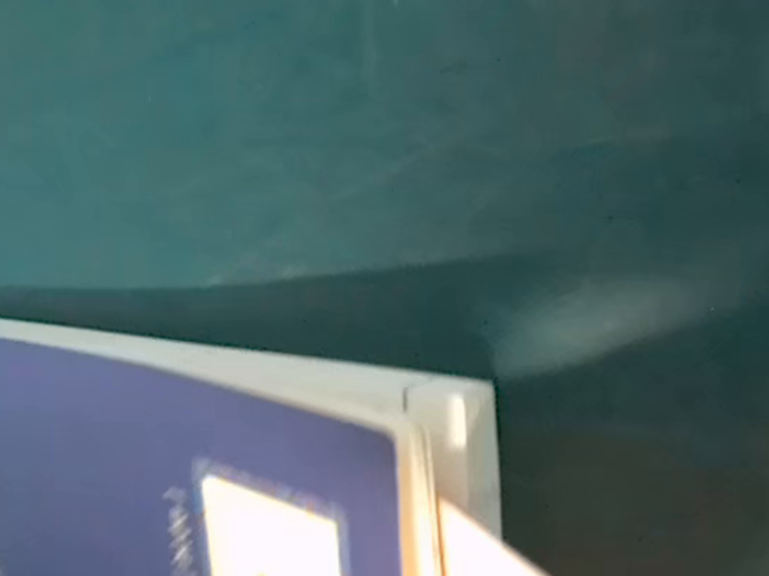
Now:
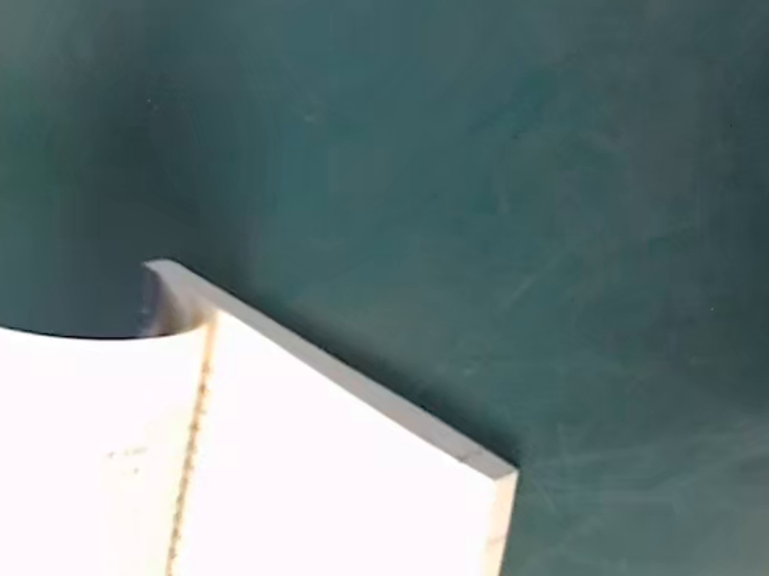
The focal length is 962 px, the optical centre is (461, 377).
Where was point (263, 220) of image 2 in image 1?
out of view
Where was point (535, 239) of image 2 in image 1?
[410, 111]
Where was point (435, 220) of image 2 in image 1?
[263, 53]
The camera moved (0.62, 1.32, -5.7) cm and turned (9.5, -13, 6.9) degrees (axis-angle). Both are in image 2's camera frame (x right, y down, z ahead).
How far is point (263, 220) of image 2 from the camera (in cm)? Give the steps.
In image 1: out of view, so can't triangulate
Depth ≈ 24.8 cm
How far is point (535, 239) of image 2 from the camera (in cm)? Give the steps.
In image 1: (410, 111)
Lens distortion: small, but non-square pixels can throw off triangulation
Depth ≈ 19.4 cm
